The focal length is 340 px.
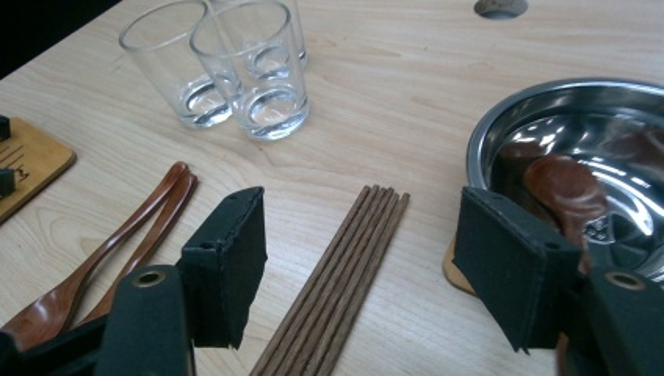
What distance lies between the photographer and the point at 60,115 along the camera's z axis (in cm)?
37.2

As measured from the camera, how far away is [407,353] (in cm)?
17.5

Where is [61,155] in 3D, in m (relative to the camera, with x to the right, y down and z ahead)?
(-0.250, -0.030, 0.314)

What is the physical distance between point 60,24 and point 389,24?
3.192ft

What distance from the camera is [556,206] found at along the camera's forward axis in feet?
0.599

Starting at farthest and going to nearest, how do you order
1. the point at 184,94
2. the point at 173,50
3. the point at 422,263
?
the point at 184,94 > the point at 173,50 > the point at 422,263

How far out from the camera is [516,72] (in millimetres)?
281

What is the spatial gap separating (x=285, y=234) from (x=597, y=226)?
184 millimetres

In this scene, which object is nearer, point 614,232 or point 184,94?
point 614,232

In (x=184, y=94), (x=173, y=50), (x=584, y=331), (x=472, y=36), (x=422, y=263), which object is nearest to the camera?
(x=584, y=331)

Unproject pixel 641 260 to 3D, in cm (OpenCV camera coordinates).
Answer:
(16.0, 3.8, 17.4)

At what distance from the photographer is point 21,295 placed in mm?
240

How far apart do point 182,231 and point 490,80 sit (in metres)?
0.271

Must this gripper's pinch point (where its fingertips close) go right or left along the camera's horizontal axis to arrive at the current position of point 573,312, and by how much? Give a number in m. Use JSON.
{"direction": "right", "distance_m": 0.039}

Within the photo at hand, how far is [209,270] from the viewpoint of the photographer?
2.75 inches

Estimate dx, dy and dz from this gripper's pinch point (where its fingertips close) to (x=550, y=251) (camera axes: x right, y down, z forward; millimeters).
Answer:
(35, 6, -45)

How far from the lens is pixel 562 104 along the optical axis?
19.9 cm

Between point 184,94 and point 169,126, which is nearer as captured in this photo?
point 184,94

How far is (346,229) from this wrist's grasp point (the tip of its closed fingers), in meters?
0.109

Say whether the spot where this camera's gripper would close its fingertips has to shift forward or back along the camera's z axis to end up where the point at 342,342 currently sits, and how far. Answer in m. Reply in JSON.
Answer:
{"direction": "forward", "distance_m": 0.069}

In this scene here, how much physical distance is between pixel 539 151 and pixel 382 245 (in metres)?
0.112

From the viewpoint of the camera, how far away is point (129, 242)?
9.81 inches

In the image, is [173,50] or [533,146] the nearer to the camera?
[533,146]

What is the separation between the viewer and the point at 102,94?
1.245 feet

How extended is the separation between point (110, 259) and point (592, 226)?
310 millimetres

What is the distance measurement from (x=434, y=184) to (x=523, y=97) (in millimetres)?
73

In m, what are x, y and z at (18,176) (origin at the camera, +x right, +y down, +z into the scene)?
(-0.286, -0.010, 0.309)
